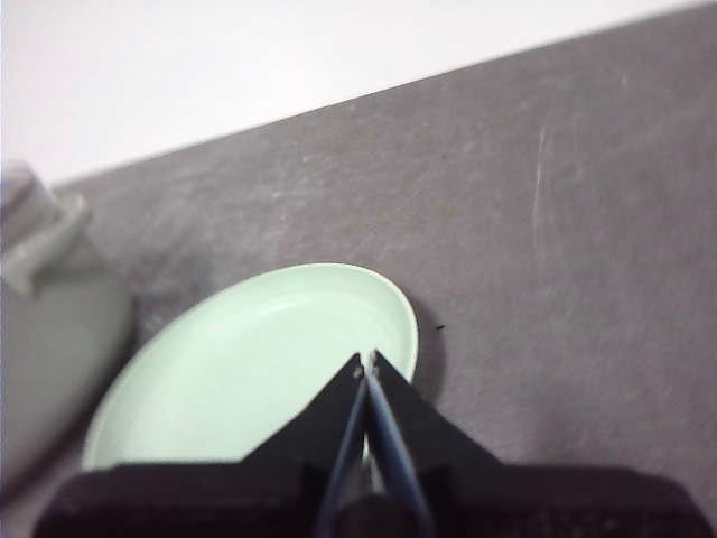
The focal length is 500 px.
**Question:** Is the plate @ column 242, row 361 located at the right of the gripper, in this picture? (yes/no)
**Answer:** no

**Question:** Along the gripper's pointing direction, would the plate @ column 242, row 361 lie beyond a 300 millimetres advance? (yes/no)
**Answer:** no

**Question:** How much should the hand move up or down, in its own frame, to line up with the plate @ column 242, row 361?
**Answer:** down by 107 millimetres

